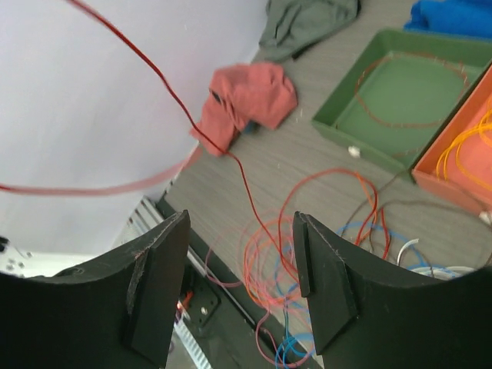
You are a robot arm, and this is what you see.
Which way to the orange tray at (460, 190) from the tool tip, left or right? right
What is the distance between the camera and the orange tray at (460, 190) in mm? 331 mm
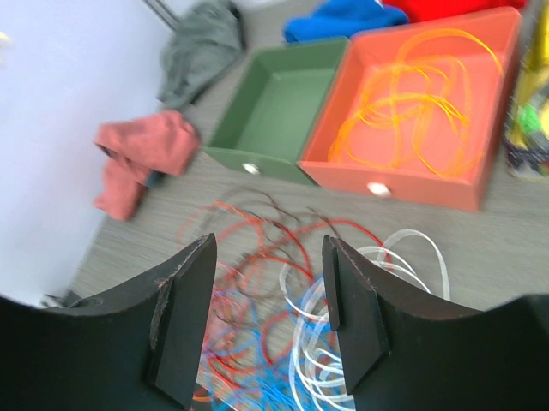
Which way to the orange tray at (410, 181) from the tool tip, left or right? right
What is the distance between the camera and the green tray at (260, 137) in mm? 548 mm
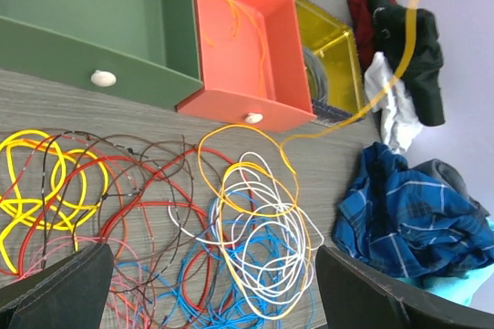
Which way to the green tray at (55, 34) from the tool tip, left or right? left
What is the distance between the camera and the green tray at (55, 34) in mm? 263 mm
